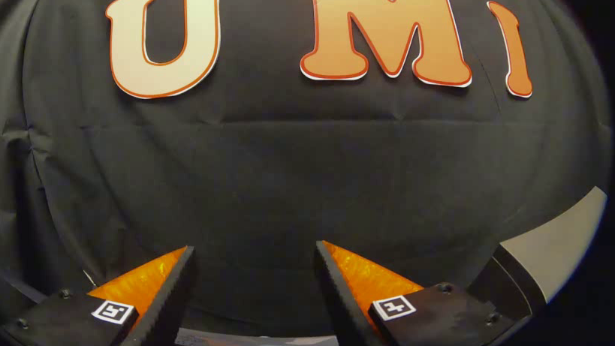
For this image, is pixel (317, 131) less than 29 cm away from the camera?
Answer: no
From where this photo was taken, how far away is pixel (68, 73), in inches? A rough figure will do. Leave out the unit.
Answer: 14
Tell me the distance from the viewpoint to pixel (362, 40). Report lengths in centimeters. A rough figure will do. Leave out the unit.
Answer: 37
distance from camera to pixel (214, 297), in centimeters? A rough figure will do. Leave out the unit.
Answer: 62
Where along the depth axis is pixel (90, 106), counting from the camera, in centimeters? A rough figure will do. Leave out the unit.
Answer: 41
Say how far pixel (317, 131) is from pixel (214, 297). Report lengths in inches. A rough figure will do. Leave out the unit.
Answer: 24
